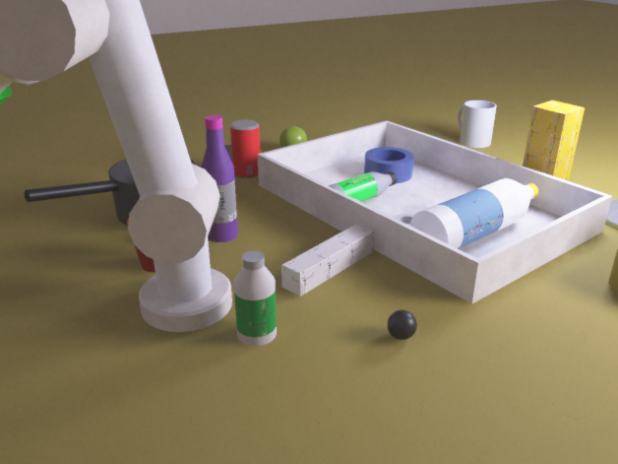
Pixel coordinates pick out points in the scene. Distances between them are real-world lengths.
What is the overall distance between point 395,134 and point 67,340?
96.1 cm

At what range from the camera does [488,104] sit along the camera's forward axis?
5.257 ft

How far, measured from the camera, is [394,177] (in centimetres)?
130.7

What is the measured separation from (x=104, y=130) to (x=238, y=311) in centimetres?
107.7

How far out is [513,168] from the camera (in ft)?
4.192

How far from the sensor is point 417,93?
2083mm

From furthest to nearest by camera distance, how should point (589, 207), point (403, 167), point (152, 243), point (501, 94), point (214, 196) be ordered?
point (501, 94), point (403, 167), point (589, 207), point (214, 196), point (152, 243)

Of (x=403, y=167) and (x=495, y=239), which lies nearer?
(x=495, y=239)

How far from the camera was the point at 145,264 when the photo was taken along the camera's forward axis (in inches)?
40.31

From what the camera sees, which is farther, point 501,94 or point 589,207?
point 501,94

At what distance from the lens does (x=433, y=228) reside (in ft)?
3.408

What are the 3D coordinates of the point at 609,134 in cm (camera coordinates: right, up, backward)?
(84.5, 27.4, -168.9)

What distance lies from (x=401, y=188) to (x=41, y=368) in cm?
82.9

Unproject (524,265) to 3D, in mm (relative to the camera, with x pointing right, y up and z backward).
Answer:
(362, -56, -1011)

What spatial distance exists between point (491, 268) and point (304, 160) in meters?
0.597

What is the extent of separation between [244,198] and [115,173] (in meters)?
0.270

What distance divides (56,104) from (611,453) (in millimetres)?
1840

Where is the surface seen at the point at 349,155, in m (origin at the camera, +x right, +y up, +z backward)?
(0.102, 0.191, -1.499)

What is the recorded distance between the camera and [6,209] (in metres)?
1.251

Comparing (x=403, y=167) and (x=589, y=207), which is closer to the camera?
(x=589, y=207)

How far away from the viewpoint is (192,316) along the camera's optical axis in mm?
868

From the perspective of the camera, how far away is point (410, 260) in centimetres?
103.2

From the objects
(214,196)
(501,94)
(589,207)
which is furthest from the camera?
(501,94)
